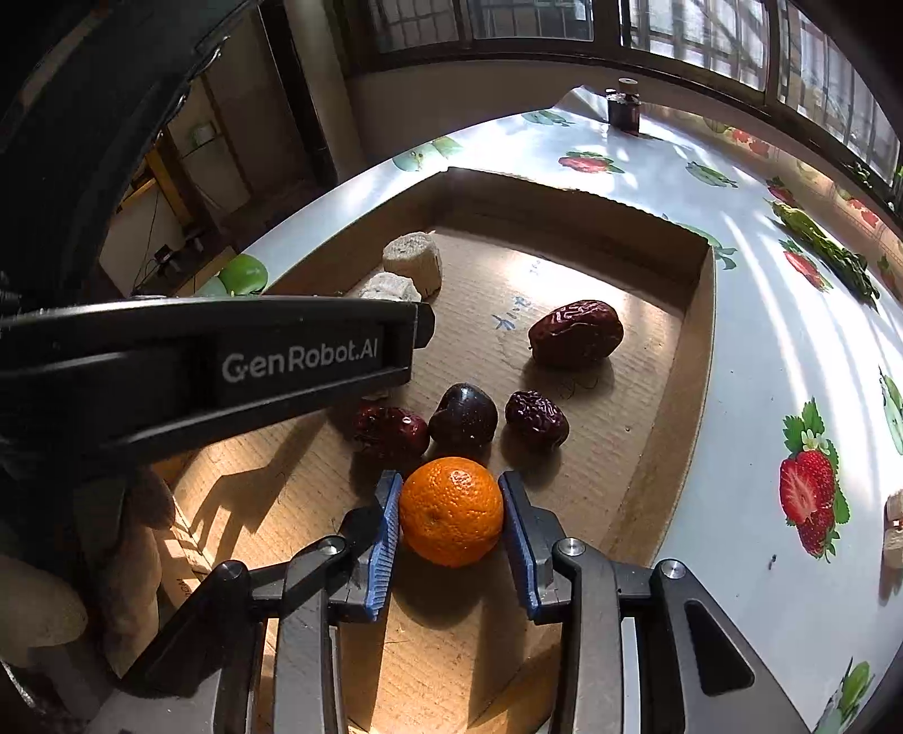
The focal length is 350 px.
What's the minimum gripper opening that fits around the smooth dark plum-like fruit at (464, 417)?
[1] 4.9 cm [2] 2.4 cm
2
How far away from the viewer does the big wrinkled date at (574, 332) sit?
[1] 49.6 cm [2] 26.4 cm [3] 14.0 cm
3
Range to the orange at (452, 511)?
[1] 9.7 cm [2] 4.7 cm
1
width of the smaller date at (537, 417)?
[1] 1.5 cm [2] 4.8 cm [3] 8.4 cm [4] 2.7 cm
4
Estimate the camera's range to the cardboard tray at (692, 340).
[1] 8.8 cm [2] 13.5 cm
2
